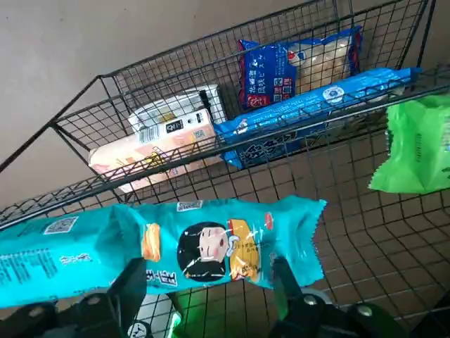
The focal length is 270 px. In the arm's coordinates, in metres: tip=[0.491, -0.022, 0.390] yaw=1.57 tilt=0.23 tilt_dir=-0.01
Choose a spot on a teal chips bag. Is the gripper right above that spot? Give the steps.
Teal chips bag: pixel (211, 244)
Where the gripper would land: (211, 265)
Error right in the image ~ 0.001 m
Error up in the image ~ 0.019 m
Image right, in the arm's axes = (cos(yaw), sin(yaw)) = (cos(1.57), sin(1.57)) = (0.001, 1.000)
Image up, in the arm's axes = (-sin(yaw), cos(yaw)) = (-1.000, 0.001)
Move = error right * image right + error up * image up = 0.001 * (0.001, 1.000) + 0.019 * (-1.000, 0.001) = (-0.019, 0.001) m
New position = tip + move = (0.491, -0.022) + (-0.019, 0.001) = (0.472, -0.021) m
Distance to move = sqrt((-0.019)**2 + 0.001**2) = 0.019 m
Lined up (within 0.02 m)? 0.019 < 0.02, so yes
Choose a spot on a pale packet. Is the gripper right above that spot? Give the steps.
Pale packet: pixel (169, 137)
Where the gripper would land: (211, 265)
Error right in the image ~ -0.058 m
Error up in the image ~ 0.033 m
Image right, in the arm's axes = (cos(yaw), sin(yaw)) = (cos(1.57), sin(1.57)) = (0.001, 1.000)
Image up, in the arm's axes = (-sin(yaw), cos(yaw)) = (-1.000, 0.001)
Move = error right * image right + error up * image up = -0.058 * (0.001, 1.000) + 0.033 * (-1.000, 0.001) = (-0.033, -0.058) m
New position = tip + move = (0.491, -0.022) + (-0.033, -0.058) = (0.458, -0.080) m
Distance to move = sqrt((-0.033)**2 + (-0.058)**2) = 0.067 m
Lined up (within 0.02 m)? 0.067 >= 0.02, so no
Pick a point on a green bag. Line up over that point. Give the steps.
Green bag: pixel (414, 148)
Where the gripper would land: (211, 265)
Error right in the image ~ 0.105 m
Error up in the image ~ 0.067 m
Image right, in the arm's axes = (cos(yaw), sin(yaw)) = (cos(1.57), sin(1.57)) = (0.001, 1.000)
Image up, in the arm's axes = (-sin(yaw), cos(yaw)) = (-1.000, 0.001)
Move = error right * image right + error up * image up = 0.105 * (0.001, 1.000) + 0.067 * (-1.000, 0.001) = (-0.067, 0.105) m
New position = tip + move = (0.491, -0.022) + (-0.067, 0.105) = (0.424, 0.083) m
Distance to move = sqrt((-0.067)**2 + 0.105**2) = 0.125 m
Lined up before moving (within 0.02 m)? 0.125 >= 0.02, so no
